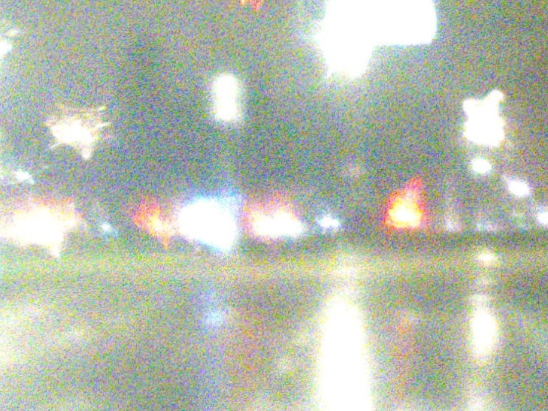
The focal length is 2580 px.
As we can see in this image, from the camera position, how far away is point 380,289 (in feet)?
177

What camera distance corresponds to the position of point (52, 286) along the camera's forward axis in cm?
5438

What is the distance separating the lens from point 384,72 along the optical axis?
5398 centimetres

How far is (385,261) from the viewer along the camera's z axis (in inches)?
2126

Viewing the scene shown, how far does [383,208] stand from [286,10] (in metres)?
4.57

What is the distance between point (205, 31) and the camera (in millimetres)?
53839

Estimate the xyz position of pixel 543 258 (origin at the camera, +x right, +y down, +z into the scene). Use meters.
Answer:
(5.64, 1.09, 53.62)

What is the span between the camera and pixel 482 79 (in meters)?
53.9

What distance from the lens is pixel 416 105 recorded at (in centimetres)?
5396

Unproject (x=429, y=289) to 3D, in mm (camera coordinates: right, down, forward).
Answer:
(3272, 1762, 54012)

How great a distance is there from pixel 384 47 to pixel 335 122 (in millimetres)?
1849

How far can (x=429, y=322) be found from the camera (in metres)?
53.9

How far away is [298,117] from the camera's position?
54070 mm

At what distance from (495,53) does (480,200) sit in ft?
10.1

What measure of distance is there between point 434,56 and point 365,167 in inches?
107

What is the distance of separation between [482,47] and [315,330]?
6849 mm

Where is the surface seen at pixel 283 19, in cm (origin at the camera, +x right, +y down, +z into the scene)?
(19, -385, 5385)

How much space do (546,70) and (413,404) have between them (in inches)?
297
